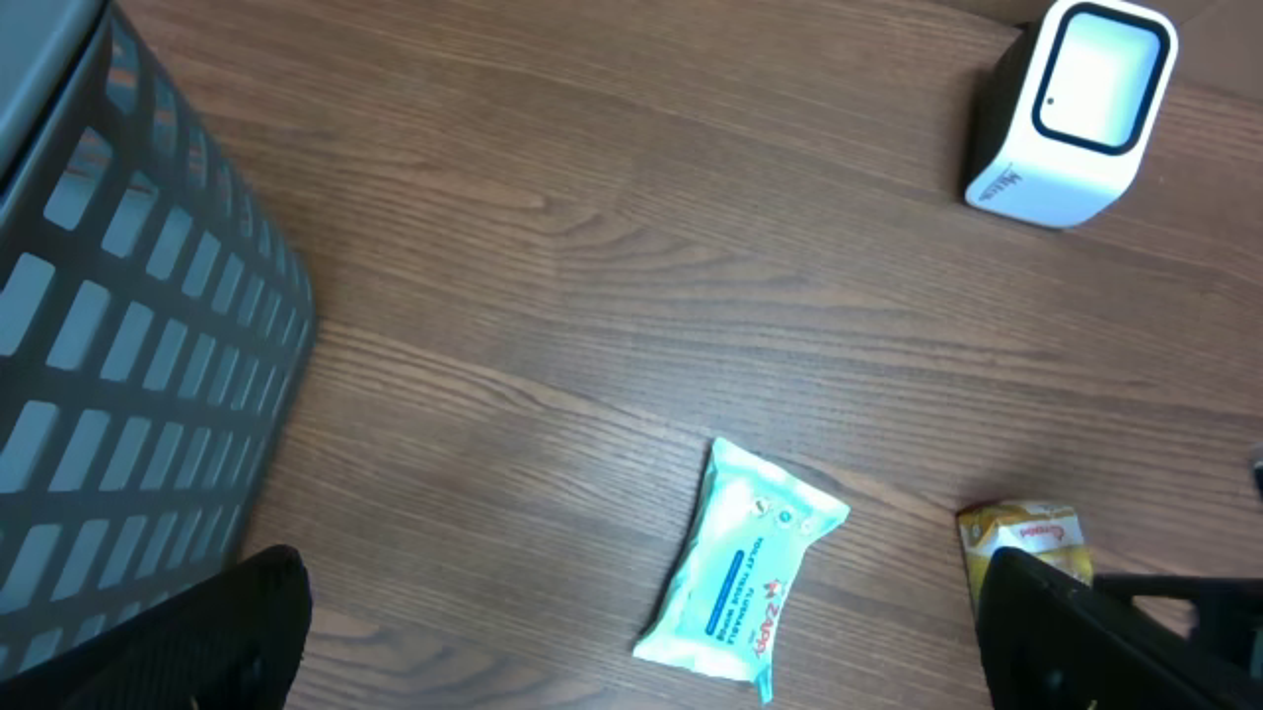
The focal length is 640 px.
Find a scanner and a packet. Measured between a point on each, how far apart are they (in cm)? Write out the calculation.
Scanner: pixel (1070, 109), depth ≈ 40.3 cm
Packet: pixel (744, 568), depth ≈ 36.6 cm
Gap across the image ≈ 35.2 cm
Depth gap = 40.3 - 36.6 = 3.7 cm
Total distance = √(gap across the image² + depth gap²) = √(35.2² + 3.7²) = 35.4 cm
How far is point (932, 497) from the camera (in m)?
0.41
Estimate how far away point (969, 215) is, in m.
0.46
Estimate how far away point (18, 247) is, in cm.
15.9
